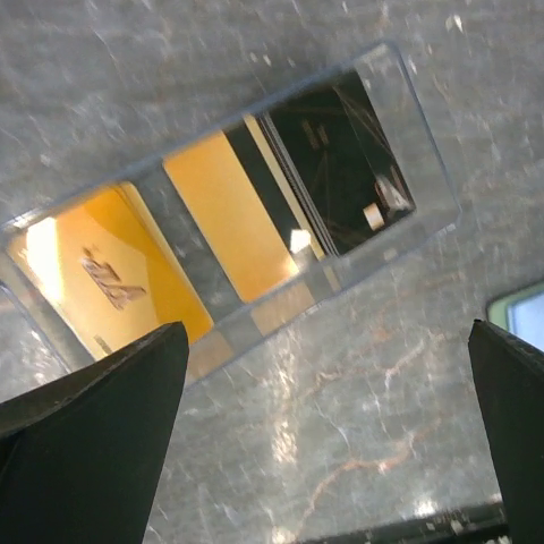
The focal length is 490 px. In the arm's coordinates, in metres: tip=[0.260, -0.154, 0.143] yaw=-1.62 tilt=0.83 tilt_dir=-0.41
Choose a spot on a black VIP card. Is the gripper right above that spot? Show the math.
Black VIP card: pixel (321, 127)
Where the gripper would land: (243, 281)
Offset right in the picture ≈ 0.037 m
Offset up in the picture ≈ 0.081 m
Picture right, in the arm's axes = (cos(yaw), sin(yaw)) = (cos(-1.62), sin(-1.62)) = (-0.049, -0.999)
Picture up, in the arm's axes = (-sin(yaw), cos(yaw)) = (0.999, -0.049)
Move = offset right × picture right + offset up × picture up = 0.037 × (-0.049, -0.999) + 0.081 × (0.999, -0.049) = (0.079, -0.041) m
New position = tip + move = (0.260, -0.154) + (0.079, -0.041) = (0.339, -0.195) m
Distance to move = √(0.079² + (-0.041)²) = 0.089 m
Lined up (within 0.02 m)? 0.089 ≥ 0.02, so no
